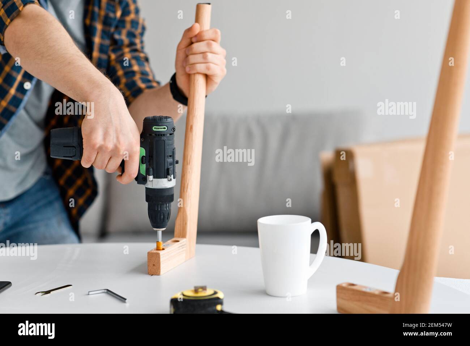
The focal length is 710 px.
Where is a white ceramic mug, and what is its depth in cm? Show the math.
Pixel: (288, 253)
Edges: (286, 296), (291, 215)
Apparent size = √((291 - 286)² + (296 - 215)²) = 81 px
Real size ≈ 10.9 cm
Distance = focal length × real size / apparent size = 710 × 10.9 / 81 = 95.5 cm
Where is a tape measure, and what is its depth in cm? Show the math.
Pixel: (197, 301)
Edges: (169, 302), (223, 300)
Apparent size = √((223 - 169)² + (302 - 300)²) = 54 px
Real size ≈ 6.6 cm
Distance = focal length × real size / apparent size = 710 × 6.6 / 54 = 86.8 cm
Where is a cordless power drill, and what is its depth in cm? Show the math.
Pixel: (148, 164)
Edges: (54, 128), (174, 184)
Apparent size = √((174 - 54)² + (184 - 128)²) = 132 px
Real size ≈ 20.6 cm
Distance = focal length × real size / apparent size = 710 × 20.6 / 132 = 110.8 cm
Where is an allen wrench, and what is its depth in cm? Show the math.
Pixel: (108, 292)
Edges: (88, 291), (127, 299)
Apparent size = √((127 - 88)² + (299 - 291)²) = 40 px
Real size ≈ 5.4 cm
Distance = focal length × real size / apparent size = 710 × 5.4 / 40 = 95.9 cm
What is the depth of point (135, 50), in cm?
166.8
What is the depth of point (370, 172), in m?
2.022
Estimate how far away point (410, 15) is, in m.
2.521
